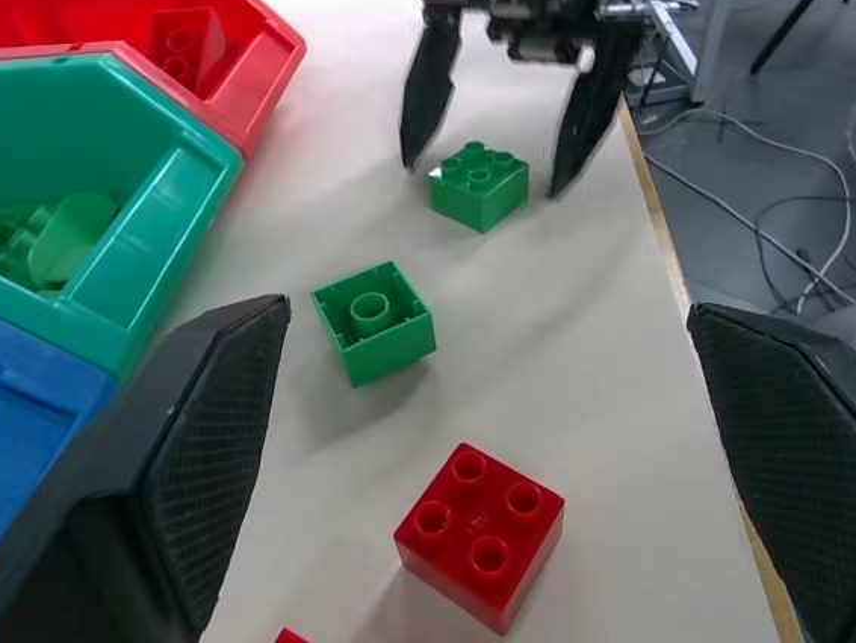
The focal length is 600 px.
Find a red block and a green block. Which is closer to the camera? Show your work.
Red block: pixel (480, 536), depth ≈ 14.5 cm
Green block: pixel (378, 324), depth ≈ 19.6 cm
Compare the depths: 14.5 < 19.6
Closer to the camera: red block
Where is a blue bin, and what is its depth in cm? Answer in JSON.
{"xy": [32, 394], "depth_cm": 15.5}
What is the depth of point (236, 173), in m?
0.256
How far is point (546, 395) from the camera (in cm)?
19.9
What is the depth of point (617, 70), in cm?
24.7
